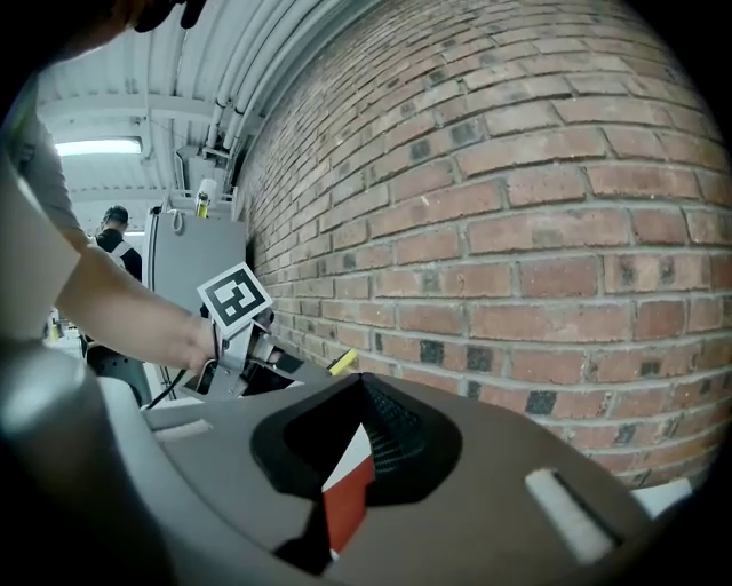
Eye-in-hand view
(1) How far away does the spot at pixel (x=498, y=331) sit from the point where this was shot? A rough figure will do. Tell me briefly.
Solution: The camera sees the spot at pixel (x=498, y=331) at a depth of 20 cm.
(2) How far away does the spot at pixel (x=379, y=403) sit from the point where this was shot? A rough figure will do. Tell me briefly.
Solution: The camera sees the spot at pixel (x=379, y=403) at a depth of 8 cm.
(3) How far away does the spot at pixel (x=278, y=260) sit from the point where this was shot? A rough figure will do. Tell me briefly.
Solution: The camera sees the spot at pixel (x=278, y=260) at a depth of 67 cm.
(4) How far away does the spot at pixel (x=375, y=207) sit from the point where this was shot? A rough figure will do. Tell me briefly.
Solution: The camera sees the spot at pixel (x=375, y=207) at a depth of 33 cm.
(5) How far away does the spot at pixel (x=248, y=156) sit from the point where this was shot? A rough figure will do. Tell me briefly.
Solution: The camera sees the spot at pixel (x=248, y=156) at a depth of 126 cm.
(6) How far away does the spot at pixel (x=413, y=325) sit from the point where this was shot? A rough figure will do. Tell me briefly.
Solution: The camera sees the spot at pixel (x=413, y=325) at a depth of 29 cm.
